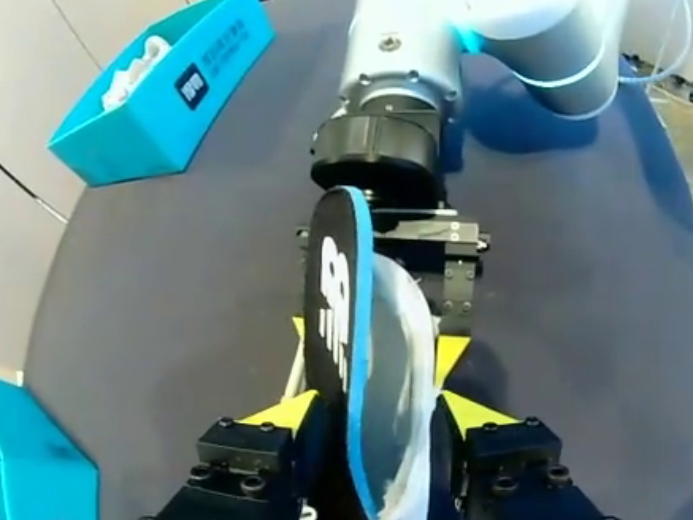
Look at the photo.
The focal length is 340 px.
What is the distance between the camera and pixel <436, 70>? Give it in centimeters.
19.9 cm
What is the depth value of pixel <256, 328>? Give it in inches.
11.3 in
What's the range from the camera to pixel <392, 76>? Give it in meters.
0.203 m
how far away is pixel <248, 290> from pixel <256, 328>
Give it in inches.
1.5 in
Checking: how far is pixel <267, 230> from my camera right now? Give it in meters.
0.332 m
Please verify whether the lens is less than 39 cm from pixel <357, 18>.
yes
